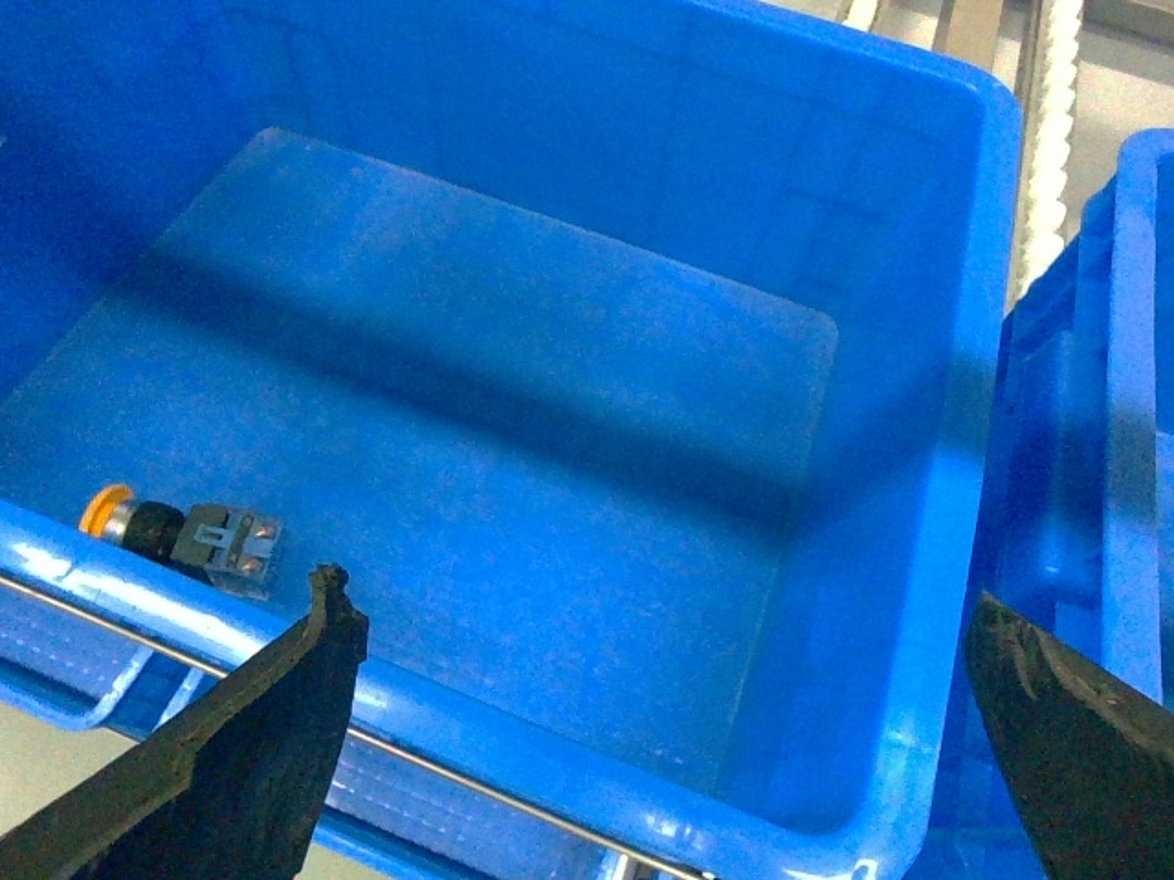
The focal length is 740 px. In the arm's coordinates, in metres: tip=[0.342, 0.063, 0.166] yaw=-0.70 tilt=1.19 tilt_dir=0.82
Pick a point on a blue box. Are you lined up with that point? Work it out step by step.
Blue box: at (954, 275)
Spot straight below the gripper: (593, 779)
Gap right in the image: about 0.125 m
Gap up in the image: about 0.170 m
Image right, in the arm's axes = (cos(yaw), sin(yaw)) = (cos(-0.70), sin(-0.70)) = (0.765, -0.644)
Image up, in the arm's axes = (-sin(yaw), cos(yaw)) = (0.644, 0.765)
Move = gap right * image right + gap up * image up = 0.125 * (0.765, -0.644) + 0.170 * (0.644, 0.765) = (0.205, 0.050) m
Target = tip + move = (0.342, 0.063) + (0.205, 0.050) = (0.547, 0.113) m
Length of the move = sqrt(0.205^2 + 0.050^2) = 0.211 m
Lined up (within 0.02 m)? 0.211 >= 0.02, so no
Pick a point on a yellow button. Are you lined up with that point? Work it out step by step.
Yellow button: at (175, 532)
Spot straight below the gripper: (593, 779)
Gap right in the image: about -0.169 m
Gap up in the image: about 0.119 m
Image right, in the arm's axes = (cos(yaw), sin(yaw)) = (cos(-0.70), sin(-0.70)) = (0.765, -0.644)
Image up, in the arm's axes = (-sin(yaw), cos(yaw)) = (0.644, 0.765)
Move = gap right * image right + gap up * image up = -0.169 * (0.765, -0.644) + 0.119 * (0.644, 0.765) = (-0.053, 0.200) m
Target = tip + move = (0.342, 0.063) + (-0.053, 0.200) = (0.289, 0.263) m
Length of the move = sqrt((-0.053)^2 + 0.200^2) = 0.207 m
Lined up (within 0.02 m)? 0.207 >= 0.02, so no
